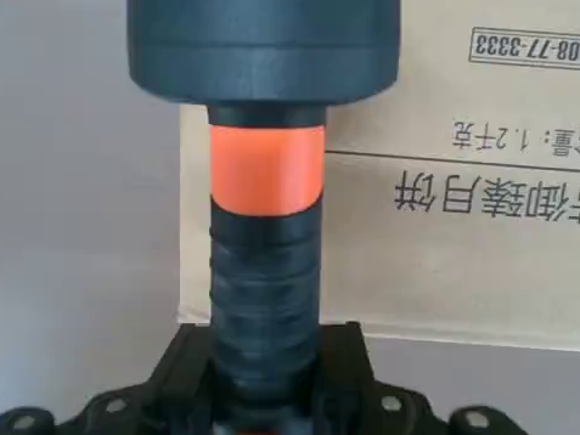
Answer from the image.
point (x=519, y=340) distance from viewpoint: 23.1 cm
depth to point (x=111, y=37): 43.6 cm
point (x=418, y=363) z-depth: 50.3 cm
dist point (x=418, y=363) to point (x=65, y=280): 38.5 cm
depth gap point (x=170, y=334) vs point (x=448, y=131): 30.3 cm
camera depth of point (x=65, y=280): 50.3 cm
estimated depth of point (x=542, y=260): 21.9 cm
